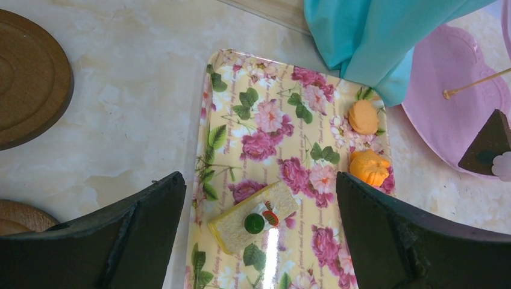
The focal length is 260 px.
### In the camera frame (x right, y down, z forward), what are the coordinates of the yellow cake slice if the origin is placed at the point where the gripper's fingertips meet? Use millimeters.
[-19, 47, 35]

### If the camera's axes are x right, y down, z forward, what are the coordinates of the orange pumpkin snack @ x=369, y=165 relative to the camera, in millimeters?
[107, 21, 252]

### In millimeters, what are the coordinates of the orange cookie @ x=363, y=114 in a camera-aligned frame (x right, y down, z forward) whose origin is the gripper's fingertip point?
[115, -52, 139]

